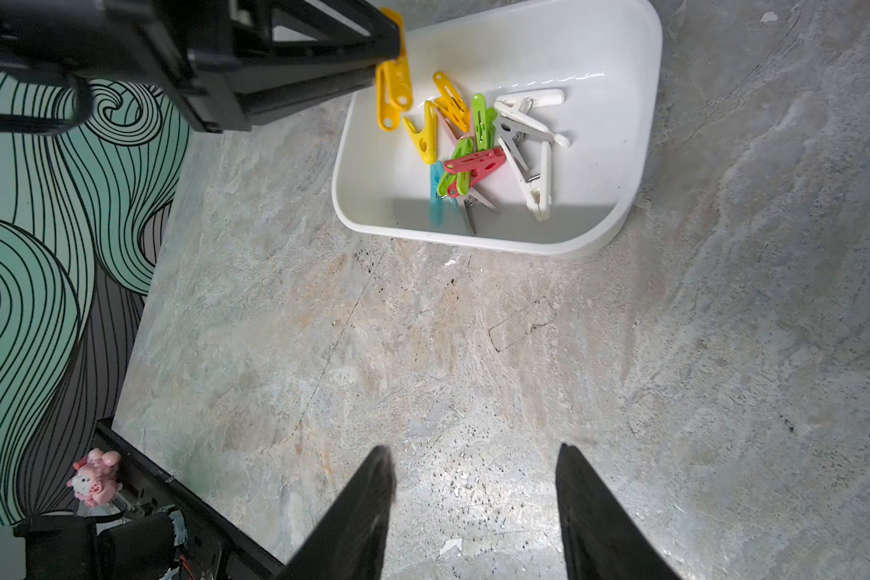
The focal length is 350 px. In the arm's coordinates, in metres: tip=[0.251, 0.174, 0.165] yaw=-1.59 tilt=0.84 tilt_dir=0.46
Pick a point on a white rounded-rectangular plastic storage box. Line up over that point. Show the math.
White rounded-rectangular plastic storage box: at (578, 41)
Where the gripper would land: (575, 408)
Gap right in the image ≈ 0.026 m
Gap up in the image ≈ 0.239 m
Image right, in the arm's axes = (cos(yaw), sin(yaw)) = (cos(-1.59), sin(-1.59)) = (-0.019, -1.000)
Image up, in the arm's axes = (-sin(yaw), cos(yaw)) = (1.000, -0.019)
Move = gap right · image right + gap up · image up = 0.026 · (-0.019, -1.000) + 0.239 · (1.000, -0.019) = (0.239, -0.031) m
New position = tip + move = (0.251, 0.174) + (0.239, -0.031) = (0.490, 0.143) m
Distance to move = √(0.239² + (-0.031)²) = 0.241 m
Lined up before the move (within 0.02 m)? 0.241 ≥ 0.02, so no
